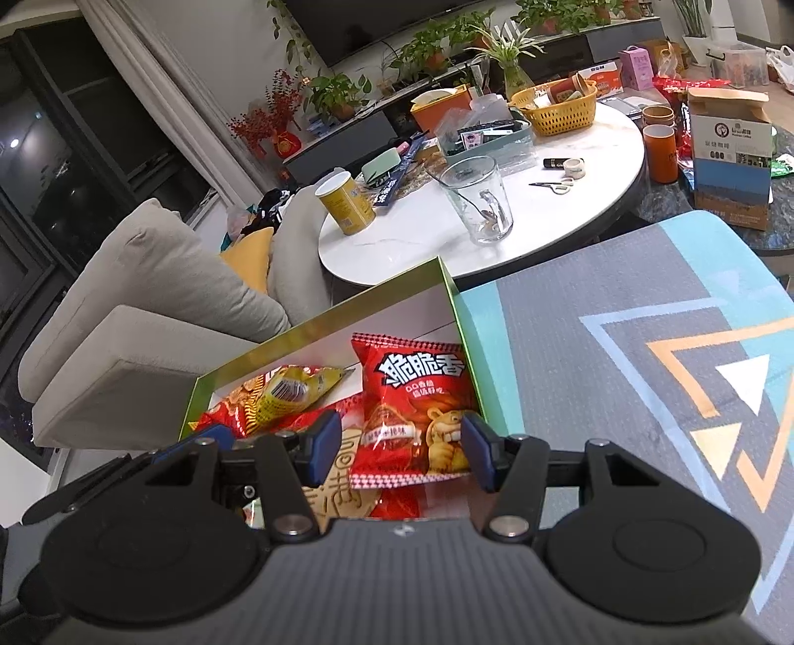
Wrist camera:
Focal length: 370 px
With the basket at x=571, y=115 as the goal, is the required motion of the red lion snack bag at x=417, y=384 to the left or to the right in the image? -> right
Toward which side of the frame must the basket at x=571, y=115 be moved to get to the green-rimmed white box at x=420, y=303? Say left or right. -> left
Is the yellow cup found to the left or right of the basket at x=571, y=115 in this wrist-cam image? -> left
